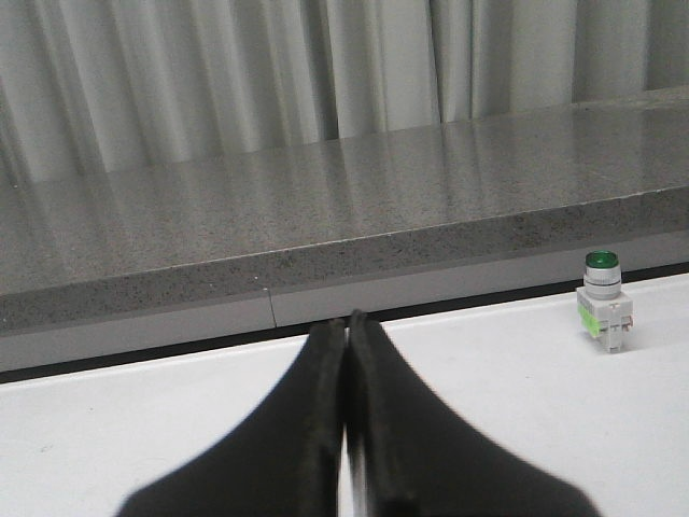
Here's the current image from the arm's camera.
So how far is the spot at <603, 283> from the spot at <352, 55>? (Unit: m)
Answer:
0.779
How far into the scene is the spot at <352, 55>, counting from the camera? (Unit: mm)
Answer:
1064
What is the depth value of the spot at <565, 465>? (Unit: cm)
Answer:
34.0
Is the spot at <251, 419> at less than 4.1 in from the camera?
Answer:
Yes.
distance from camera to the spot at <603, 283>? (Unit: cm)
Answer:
42.3
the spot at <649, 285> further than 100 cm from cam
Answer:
No.
